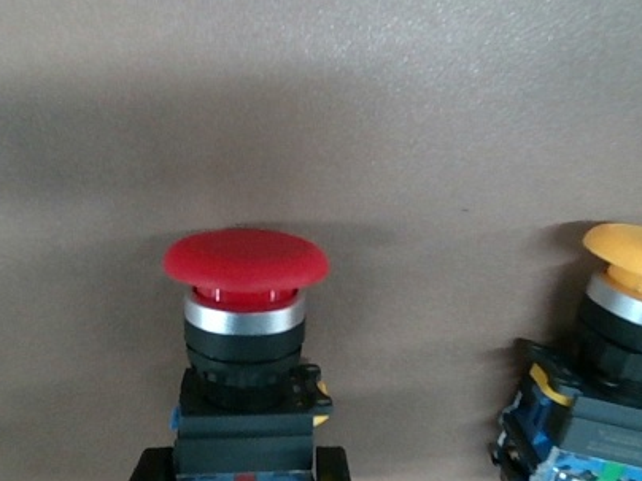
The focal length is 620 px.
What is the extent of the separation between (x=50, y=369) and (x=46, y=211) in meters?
0.05

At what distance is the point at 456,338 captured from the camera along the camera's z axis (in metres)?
0.17

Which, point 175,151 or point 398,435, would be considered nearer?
point 175,151

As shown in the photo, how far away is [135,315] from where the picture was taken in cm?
16.6

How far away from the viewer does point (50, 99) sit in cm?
15.0

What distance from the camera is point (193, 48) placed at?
0.15m

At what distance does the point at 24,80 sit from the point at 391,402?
0.429 feet

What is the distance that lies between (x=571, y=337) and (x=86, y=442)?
5.61 inches

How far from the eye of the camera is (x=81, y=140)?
6.04 inches

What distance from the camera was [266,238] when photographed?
0.505ft

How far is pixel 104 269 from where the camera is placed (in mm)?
162

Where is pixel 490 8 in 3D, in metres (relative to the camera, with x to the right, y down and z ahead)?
(0.040, -0.056, 0.151)

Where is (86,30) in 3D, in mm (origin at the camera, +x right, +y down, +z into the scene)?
(-57, -51, 147)

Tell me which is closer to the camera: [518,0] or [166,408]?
[518,0]

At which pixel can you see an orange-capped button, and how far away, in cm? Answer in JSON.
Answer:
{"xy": [631, 383], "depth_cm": 15.0}

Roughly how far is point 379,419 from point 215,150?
9.0 centimetres

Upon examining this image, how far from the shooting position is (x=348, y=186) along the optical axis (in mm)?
160
